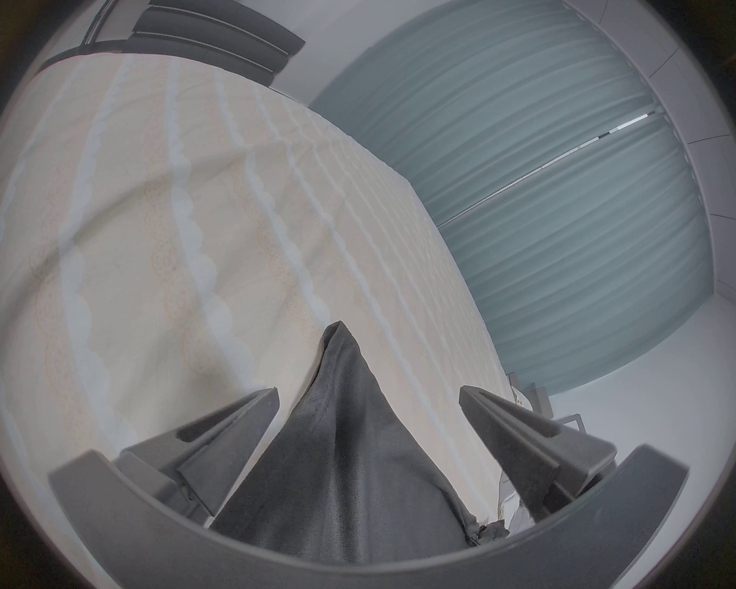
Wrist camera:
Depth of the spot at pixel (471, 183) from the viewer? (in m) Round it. around 1.08 m
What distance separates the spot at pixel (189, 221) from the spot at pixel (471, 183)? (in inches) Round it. around 56 in
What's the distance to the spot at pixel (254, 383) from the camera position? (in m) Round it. around 0.10 m
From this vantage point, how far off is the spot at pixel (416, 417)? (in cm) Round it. around 21 cm
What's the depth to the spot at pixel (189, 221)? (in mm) around 102 mm
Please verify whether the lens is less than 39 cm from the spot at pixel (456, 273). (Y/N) N
